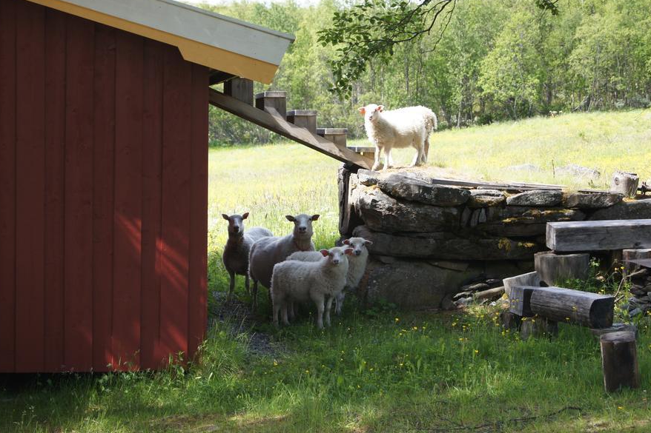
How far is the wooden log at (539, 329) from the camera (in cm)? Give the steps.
Endpoints: (520, 327), (558, 329)
True size ≈ 38.3 cm
Apparent size = √((558 - 520)² + (329 - 327)²) = 38 px
Focal length ≈ 740 px
Distance = focal length × true size / apparent size = 740 × 38.3 / 38 = 745.8 cm
